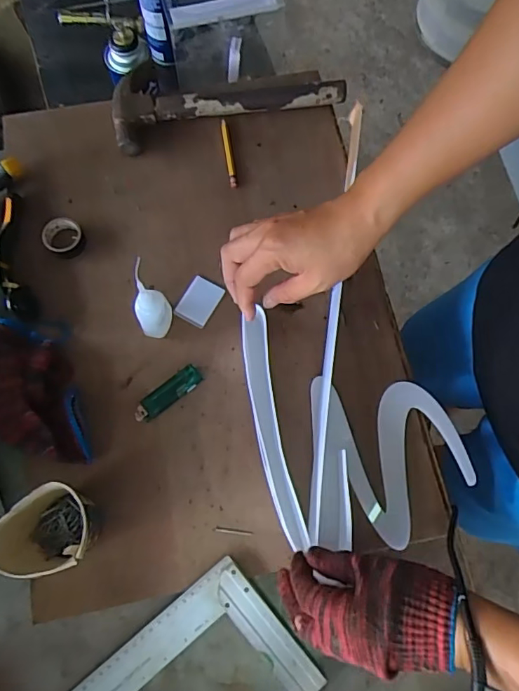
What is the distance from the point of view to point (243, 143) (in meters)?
0.630

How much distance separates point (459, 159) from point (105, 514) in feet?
1.511

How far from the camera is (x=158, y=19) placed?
32.12 inches

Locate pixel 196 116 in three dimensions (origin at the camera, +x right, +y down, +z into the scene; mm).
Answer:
(-80, -291, 628)

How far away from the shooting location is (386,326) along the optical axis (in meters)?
0.573

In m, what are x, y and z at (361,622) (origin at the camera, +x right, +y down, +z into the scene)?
(0.077, 0.210, 0.375)

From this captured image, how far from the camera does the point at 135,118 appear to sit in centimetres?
61.1

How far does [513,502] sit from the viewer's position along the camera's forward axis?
1.830 ft

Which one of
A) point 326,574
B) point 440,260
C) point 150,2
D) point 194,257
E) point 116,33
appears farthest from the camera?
point 440,260

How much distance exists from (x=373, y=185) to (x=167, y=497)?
0.361 meters

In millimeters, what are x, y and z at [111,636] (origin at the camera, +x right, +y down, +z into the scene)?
(-147, 288, 490)

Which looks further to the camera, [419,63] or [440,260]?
[419,63]

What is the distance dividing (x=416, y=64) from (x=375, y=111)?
0.835 ft

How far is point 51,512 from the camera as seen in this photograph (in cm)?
48.5

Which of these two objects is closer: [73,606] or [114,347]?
[73,606]

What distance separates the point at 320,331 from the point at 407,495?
0.652 ft

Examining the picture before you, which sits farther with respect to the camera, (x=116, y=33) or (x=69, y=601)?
(x=116, y=33)

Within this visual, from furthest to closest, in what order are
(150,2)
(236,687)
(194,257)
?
(150,2) → (194,257) → (236,687)

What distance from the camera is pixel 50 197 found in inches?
23.70

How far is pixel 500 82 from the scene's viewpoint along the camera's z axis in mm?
351

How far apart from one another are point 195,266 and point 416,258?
39.75 inches

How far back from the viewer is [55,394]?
0.513 metres

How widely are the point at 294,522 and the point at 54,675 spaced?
0.910ft
